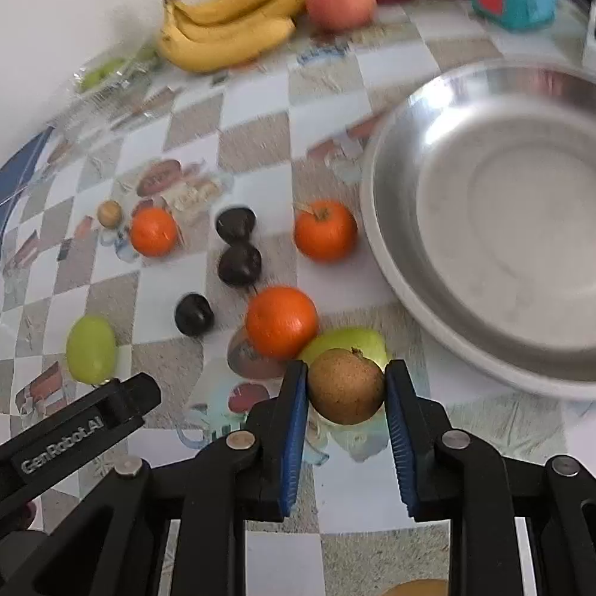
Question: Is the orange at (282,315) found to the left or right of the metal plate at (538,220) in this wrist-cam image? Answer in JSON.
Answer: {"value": "left"}

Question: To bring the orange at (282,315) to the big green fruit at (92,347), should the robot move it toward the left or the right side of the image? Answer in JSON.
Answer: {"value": "left"}

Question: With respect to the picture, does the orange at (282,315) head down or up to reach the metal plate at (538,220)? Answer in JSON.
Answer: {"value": "up"}

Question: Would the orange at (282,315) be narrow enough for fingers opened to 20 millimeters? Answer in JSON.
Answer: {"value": false}

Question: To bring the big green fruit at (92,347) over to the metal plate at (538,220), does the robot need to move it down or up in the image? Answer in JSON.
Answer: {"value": "up"}

